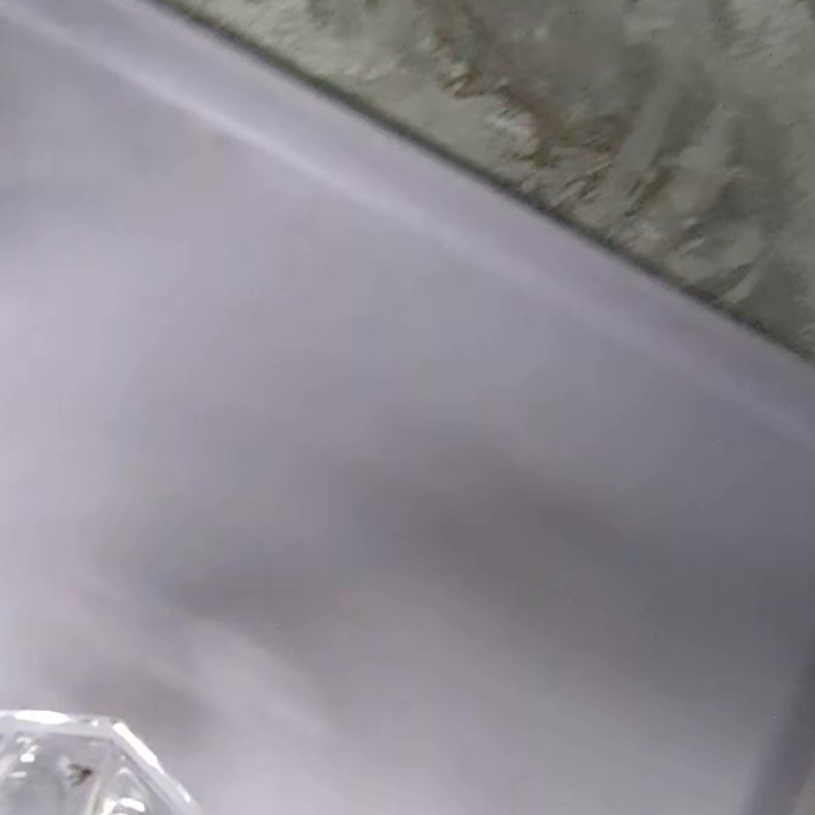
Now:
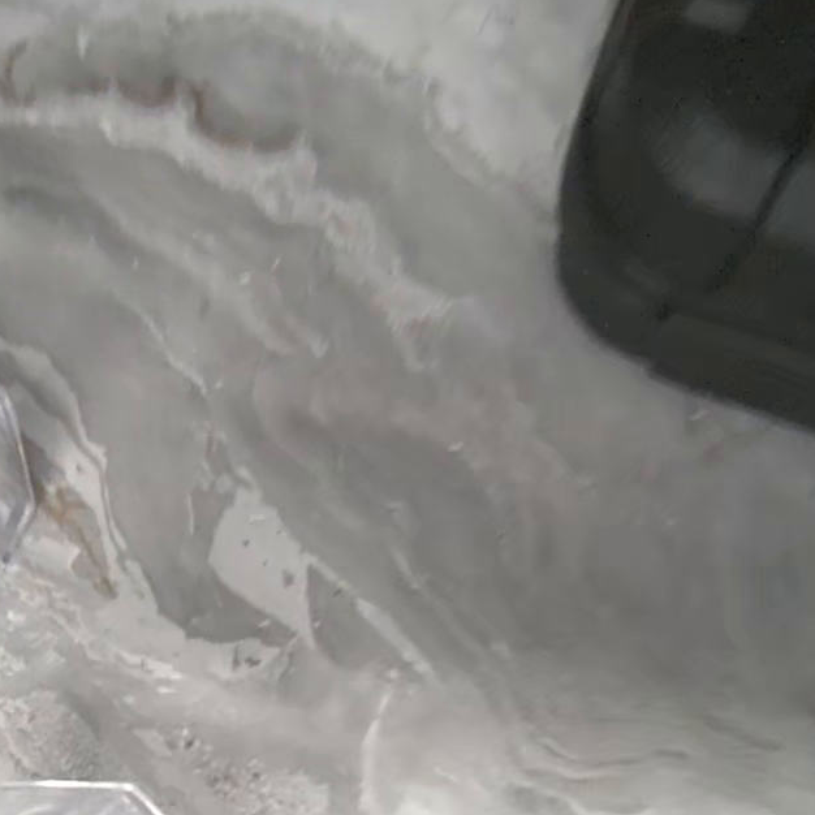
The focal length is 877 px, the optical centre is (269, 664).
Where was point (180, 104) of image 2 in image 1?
out of view
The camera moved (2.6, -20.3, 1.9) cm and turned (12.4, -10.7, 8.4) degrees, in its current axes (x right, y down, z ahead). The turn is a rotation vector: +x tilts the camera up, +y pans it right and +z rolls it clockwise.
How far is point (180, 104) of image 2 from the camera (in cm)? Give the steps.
Match in image 1: out of view, so can't triangulate
Depth ≈ 22.3 cm
